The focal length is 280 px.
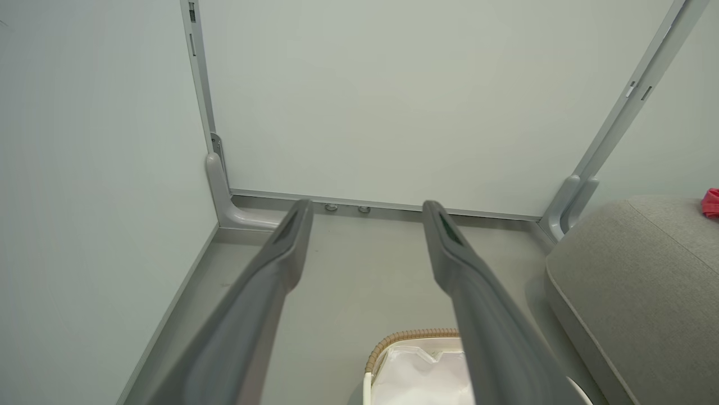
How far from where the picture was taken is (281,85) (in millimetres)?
591

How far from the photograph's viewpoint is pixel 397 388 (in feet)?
1.34

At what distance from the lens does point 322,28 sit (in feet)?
1.74

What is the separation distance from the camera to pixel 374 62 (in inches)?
22.54

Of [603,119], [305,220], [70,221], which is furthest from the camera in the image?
[603,119]

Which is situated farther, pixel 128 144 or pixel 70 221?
pixel 128 144

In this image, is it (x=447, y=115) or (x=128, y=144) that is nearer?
(x=128, y=144)

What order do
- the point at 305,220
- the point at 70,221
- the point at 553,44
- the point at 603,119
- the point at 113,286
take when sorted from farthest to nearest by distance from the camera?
the point at 603,119 > the point at 553,44 > the point at 113,286 > the point at 70,221 > the point at 305,220

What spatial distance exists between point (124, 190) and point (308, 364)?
40.9 centimetres

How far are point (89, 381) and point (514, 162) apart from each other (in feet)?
2.97

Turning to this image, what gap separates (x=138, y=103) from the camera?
0.33 meters

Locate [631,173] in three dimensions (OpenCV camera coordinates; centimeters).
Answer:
(79.3, -5.9, 76.4)

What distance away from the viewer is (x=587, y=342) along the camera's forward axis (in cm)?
49.4

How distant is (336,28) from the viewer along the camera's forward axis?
0.53 m

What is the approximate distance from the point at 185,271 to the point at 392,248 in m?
0.49

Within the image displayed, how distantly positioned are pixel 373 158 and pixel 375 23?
0.30 metres

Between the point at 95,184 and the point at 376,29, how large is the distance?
516mm

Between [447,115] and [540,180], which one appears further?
[540,180]

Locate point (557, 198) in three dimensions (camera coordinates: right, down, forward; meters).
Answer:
(0.585, 0.016, 0.795)

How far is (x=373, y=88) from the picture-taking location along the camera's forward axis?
60.3 centimetres

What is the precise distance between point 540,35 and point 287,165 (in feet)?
2.10

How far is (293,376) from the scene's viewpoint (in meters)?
0.47

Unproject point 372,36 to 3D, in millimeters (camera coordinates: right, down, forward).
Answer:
(24, -317, 543)
